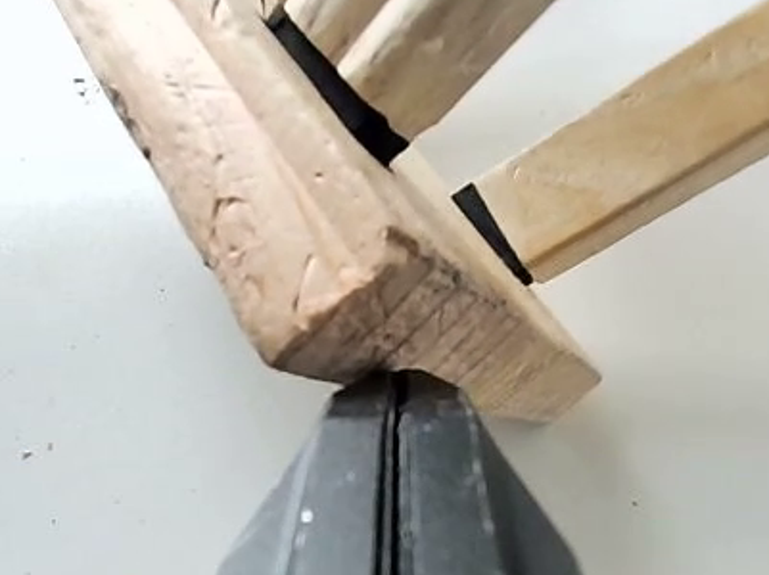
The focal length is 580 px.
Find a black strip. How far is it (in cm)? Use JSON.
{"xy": [474, 206], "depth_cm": 14.7}
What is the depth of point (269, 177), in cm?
7.8
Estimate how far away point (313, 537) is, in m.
0.062
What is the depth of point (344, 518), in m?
0.063
